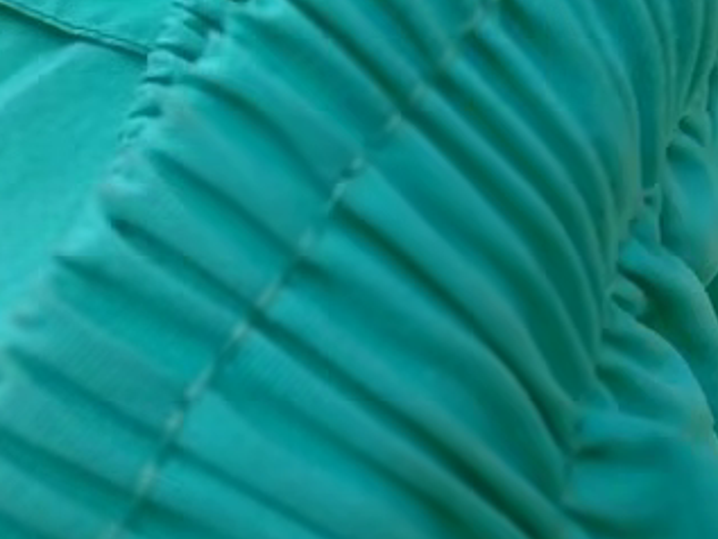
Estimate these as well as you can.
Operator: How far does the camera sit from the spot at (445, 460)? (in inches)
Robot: 2.8 in
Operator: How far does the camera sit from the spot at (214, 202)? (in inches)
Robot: 2.9 in
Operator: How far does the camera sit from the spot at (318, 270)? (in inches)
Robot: 2.8 in
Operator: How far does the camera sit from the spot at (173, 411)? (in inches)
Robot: 2.6 in
